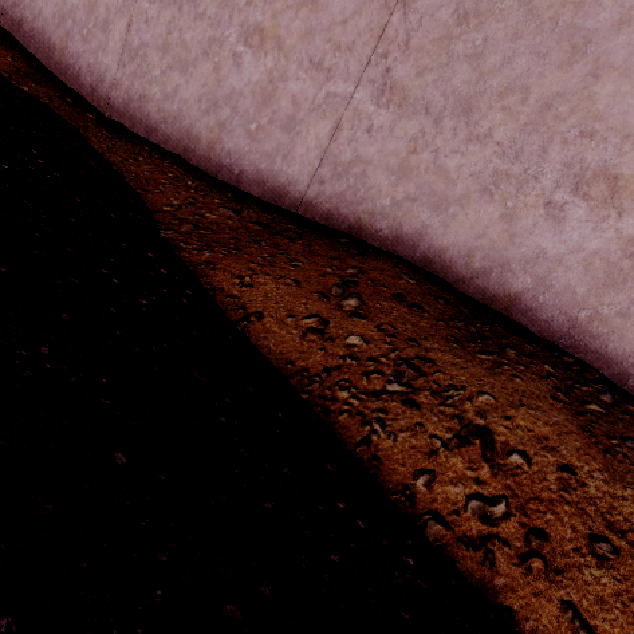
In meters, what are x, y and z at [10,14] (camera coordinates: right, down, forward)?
(-5.66, -5.53, 8.18)

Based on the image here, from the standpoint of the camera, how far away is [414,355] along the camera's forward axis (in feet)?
8.83

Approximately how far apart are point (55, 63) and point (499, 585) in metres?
9.36

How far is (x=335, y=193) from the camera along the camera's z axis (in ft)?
15.3

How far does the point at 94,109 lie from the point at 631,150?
22.9 ft

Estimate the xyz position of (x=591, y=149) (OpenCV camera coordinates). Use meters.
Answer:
(2.10, -1.26, 3.49)

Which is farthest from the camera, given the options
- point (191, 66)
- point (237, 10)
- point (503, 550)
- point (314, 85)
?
point (191, 66)

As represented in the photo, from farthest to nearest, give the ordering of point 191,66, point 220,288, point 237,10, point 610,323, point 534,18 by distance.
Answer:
point 191,66, point 237,10, point 534,18, point 610,323, point 220,288

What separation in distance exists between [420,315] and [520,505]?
4.86ft

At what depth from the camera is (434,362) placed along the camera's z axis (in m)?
2.66

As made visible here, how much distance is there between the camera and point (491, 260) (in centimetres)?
386

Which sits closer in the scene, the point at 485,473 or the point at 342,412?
the point at 485,473

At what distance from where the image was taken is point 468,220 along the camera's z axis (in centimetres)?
396

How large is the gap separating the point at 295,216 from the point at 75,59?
5.28 m

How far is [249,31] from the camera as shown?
523 centimetres

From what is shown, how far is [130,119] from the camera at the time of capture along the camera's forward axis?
21.1 feet

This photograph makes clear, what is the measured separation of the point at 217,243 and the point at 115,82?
4.54 metres

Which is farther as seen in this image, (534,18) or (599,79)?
(534,18)

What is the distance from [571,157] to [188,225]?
3.22 metres

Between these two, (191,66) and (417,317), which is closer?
(417,317)

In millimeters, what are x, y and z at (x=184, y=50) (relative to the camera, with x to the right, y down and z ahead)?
(-1731, -3424, 5804)

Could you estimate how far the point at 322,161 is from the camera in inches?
186

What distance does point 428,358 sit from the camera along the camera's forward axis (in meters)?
2.69
